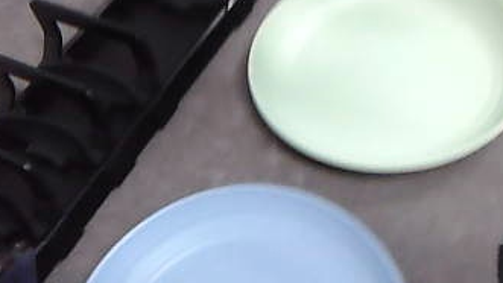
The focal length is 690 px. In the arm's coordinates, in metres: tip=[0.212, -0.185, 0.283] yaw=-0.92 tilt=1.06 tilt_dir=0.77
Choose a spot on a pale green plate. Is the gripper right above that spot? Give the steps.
Pale green plate: at (394, 64)
Where the gripper would land: below the image
Offset right in the image ≈ 0.039 m
Offset up in the image ≈ 0.297 m
Image right, in the arm's axes = (cos(yaw), sin(yaw)) = (cos(-0.92), sin(-0.92)) = (0.606, -0.796)
Image up, in the arm's axes = (-sin(yaw), cos(yaw)) = (0.796, 0.606)
Move = offset right · image right + offset up · image up = 0.039 · (0.606, -0.796) + 0.297 · (0.796, 0.606) = (0.260, 0.149) m
Goal = tip + move = (0.212, -0.185) + (0.260, 0.149) = (0.472, -0.036) m
Length of the move = √(0.260² + 0.149²) = 0.300 m
Lined up (within 0.02 m)? 0.300 ≥ 0.02, so no
